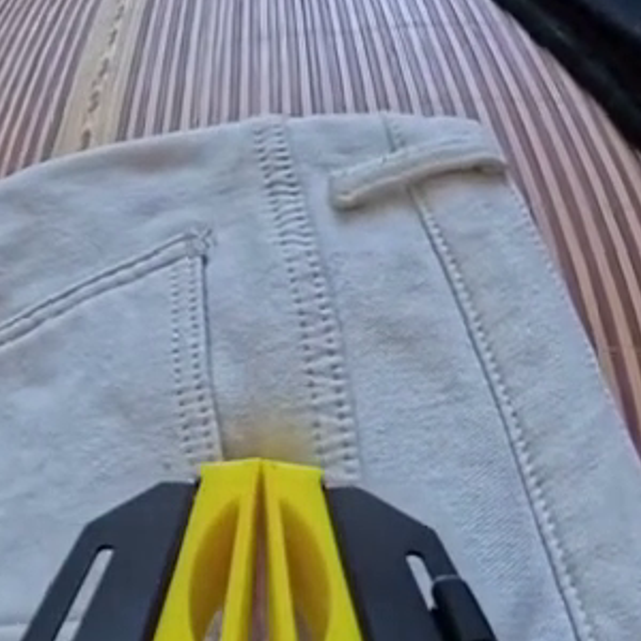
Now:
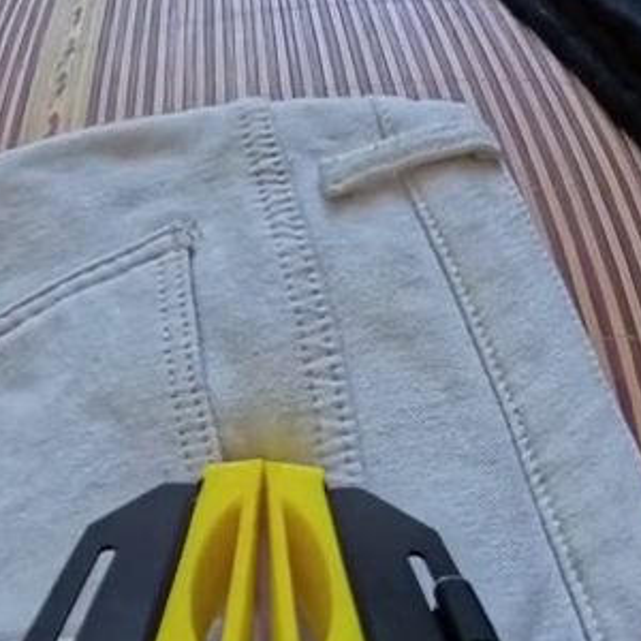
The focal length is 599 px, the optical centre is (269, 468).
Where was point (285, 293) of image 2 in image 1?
[290, 296]
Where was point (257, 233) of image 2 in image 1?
[267, 241]
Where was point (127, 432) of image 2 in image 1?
[133, 427]
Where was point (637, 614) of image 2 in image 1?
[632, 621]
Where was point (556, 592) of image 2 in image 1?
[549, 596]
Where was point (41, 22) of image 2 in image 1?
[78, 43]
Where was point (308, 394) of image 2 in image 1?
[308, 391]
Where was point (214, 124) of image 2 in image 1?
[233, 139]
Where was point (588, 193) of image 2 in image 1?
[600, 209]
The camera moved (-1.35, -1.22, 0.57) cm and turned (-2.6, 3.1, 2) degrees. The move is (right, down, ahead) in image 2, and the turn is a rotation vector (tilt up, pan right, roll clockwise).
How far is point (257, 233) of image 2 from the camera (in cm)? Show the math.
Same point in image 1: (267, 241)
Lens distortion: too large to triangulate
Depth by eye ≈ 25.6 cm
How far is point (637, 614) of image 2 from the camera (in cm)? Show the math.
Same point in image 1: (632, 621)
Lens distortion: too large to triangulate
Depth by eye ≈ 19.1 cm
